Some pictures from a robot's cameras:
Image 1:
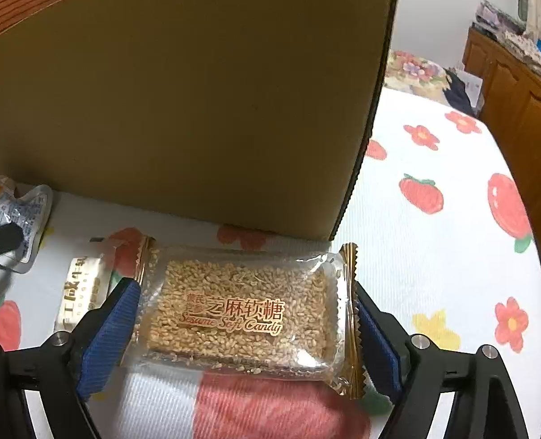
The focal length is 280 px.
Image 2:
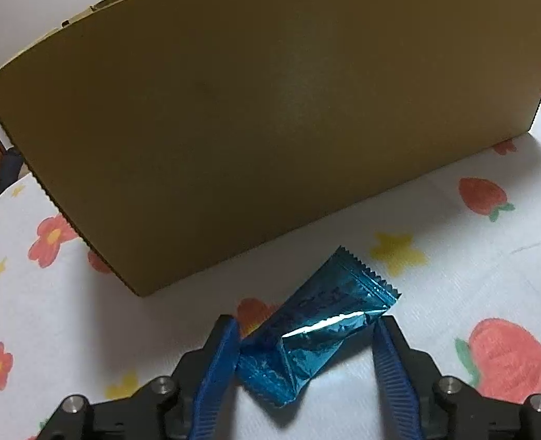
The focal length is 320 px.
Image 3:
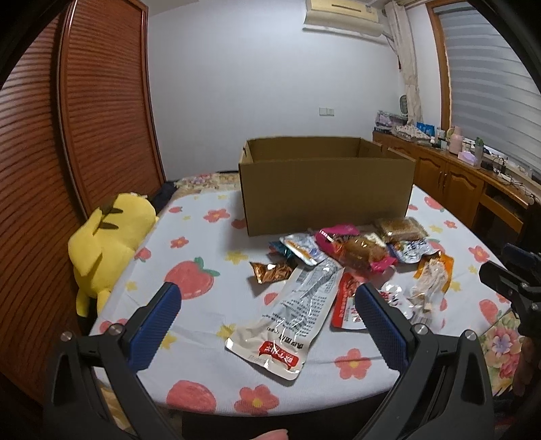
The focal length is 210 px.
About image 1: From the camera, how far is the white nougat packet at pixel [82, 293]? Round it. 4 inches
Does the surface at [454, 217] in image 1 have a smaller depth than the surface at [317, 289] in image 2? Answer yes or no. no
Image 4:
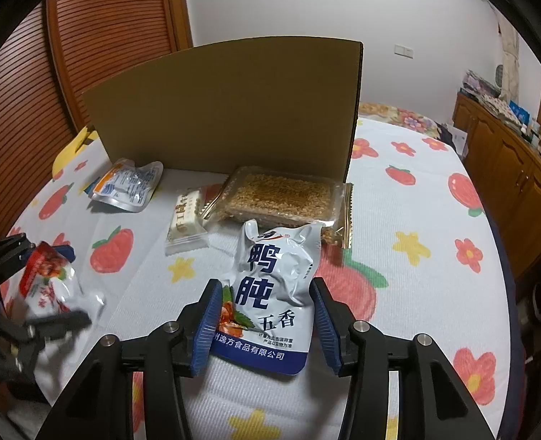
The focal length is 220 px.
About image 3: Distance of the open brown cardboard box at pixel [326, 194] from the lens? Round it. 12 inches
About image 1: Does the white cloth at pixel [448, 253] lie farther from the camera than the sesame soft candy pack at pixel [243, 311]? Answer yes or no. yes
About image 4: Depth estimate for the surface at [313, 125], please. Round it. 6 inches
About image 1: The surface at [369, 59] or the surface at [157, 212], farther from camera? the surface at [157, 212]
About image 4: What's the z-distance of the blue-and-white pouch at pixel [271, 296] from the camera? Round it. 4 inches
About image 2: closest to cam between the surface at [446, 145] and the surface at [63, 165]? the surface at [63, 165]
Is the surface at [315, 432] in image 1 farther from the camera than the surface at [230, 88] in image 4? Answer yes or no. no
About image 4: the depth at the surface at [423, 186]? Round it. 7 inches
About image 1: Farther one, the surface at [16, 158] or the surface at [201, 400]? the surface at [16, 158]
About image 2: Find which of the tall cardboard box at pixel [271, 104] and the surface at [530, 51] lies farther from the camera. the surface at [530, 51]
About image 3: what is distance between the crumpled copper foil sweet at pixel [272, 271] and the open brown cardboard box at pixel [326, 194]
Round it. 6 inches
